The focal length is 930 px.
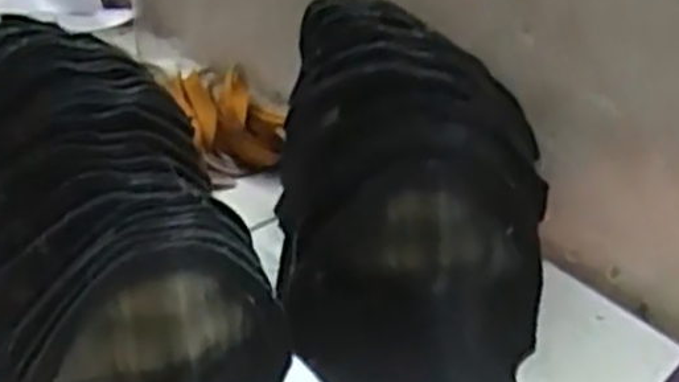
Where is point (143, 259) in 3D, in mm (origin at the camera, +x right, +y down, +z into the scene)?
(-95, 33, 447)

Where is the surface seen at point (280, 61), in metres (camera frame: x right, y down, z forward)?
(-0.057, -0.125, 0.899)

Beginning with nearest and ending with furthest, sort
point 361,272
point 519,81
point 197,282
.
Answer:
point 197,282
point 361,272
point 519,81

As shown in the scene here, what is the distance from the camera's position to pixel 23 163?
1.610 feet

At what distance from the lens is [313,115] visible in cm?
63.3

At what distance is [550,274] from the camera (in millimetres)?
658

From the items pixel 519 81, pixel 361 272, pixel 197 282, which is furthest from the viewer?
pixel 519 81

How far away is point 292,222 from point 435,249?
98 millimetres

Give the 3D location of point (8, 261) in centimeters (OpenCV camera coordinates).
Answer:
(-18.2, 3.9, 50.2)

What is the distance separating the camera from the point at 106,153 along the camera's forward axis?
18.92 inches

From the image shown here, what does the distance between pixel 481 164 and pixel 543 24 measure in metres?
0.121

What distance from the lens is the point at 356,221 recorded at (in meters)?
0.558

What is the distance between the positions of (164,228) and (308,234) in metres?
0.142

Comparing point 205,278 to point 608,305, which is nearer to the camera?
point 205,278

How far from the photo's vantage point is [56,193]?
471 millimetres

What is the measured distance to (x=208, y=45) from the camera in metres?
0.902

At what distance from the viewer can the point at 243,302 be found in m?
0.491

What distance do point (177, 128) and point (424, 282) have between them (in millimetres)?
172

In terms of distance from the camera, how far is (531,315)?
60.8 centimetres

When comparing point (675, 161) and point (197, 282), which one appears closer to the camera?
point (197, 282)

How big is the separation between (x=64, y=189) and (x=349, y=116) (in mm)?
207

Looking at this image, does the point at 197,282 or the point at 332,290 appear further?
the point at 332,290

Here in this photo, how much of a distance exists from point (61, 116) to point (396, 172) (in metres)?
0.191
